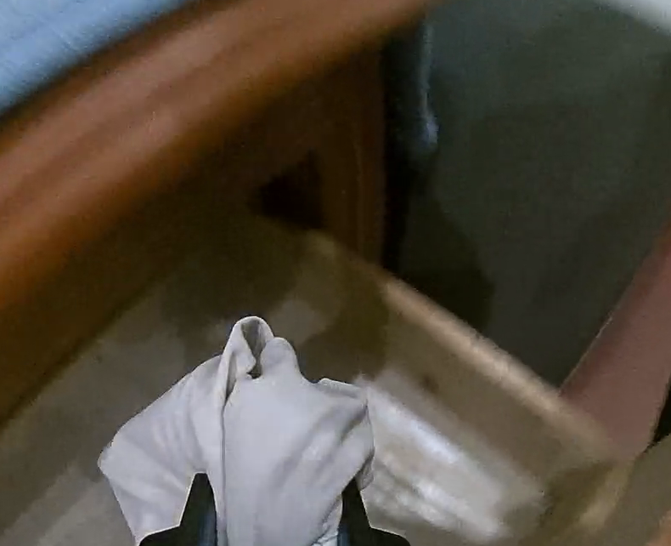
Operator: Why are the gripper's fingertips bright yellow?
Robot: They aren't yellow; they're black.
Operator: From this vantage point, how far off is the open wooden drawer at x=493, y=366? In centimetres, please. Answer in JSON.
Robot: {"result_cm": 25.2}
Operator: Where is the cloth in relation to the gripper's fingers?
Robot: The cloth is between the gripper's two fingers.
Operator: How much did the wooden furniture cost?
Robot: I can't tell its price from the photo.
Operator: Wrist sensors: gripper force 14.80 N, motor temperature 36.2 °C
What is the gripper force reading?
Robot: 14.80 N
